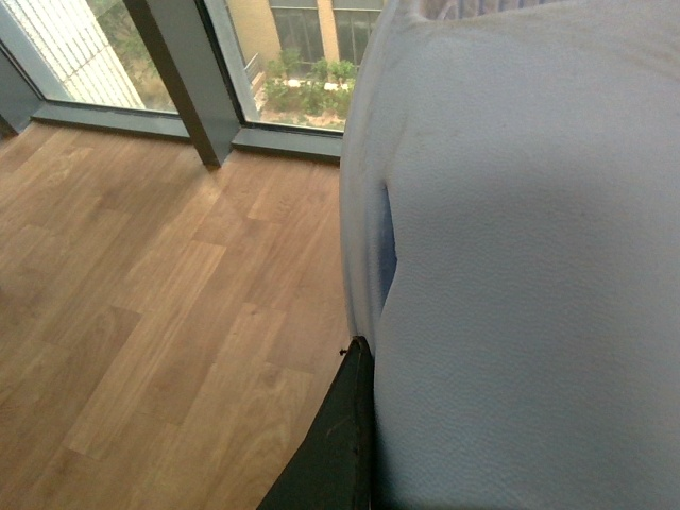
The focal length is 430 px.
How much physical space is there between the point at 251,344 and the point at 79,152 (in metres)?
1.015

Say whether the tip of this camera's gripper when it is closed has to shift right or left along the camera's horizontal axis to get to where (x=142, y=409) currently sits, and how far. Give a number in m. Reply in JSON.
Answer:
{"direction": "left", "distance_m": 0.398}

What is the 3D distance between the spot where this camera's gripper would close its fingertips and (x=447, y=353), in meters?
0.033

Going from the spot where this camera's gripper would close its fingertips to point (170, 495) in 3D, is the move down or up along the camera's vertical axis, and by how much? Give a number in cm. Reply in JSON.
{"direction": "down", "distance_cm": 38.8}

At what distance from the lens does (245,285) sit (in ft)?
3.228

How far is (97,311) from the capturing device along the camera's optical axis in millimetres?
993

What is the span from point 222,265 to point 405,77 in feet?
3.244

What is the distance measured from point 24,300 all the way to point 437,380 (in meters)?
1.262

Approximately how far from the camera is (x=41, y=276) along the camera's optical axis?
108.3 cm

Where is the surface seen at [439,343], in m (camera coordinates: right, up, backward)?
(0.017, -0.014, -0.071)

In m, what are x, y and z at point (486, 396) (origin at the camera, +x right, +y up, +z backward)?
(0.023, -0.022, -0.067)

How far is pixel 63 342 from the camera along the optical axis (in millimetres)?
954

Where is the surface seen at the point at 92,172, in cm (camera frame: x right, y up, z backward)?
(-78.3, 27.8, -133.2)

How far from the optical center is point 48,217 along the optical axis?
1.224 metres

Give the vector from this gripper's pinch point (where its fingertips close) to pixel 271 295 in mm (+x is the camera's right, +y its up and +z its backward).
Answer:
(-163, -59, -852)

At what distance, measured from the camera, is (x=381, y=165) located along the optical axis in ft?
0.279

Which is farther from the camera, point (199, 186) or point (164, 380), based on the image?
point (199, 186)

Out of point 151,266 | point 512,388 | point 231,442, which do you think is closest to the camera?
point 512,388

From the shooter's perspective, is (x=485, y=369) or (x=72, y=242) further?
(x=72, y=242)

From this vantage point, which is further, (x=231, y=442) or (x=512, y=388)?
(x=231, y=442)

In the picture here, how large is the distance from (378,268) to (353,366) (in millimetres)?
19

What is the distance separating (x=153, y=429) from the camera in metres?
0.803

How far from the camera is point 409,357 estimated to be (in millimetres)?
73

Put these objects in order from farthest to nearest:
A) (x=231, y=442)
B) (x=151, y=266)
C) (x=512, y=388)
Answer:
(x=151, y=266) → (x=231, y=442) → (x=512, y=388)

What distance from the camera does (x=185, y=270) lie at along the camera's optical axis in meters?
1.038

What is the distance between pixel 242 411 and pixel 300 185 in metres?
0.625
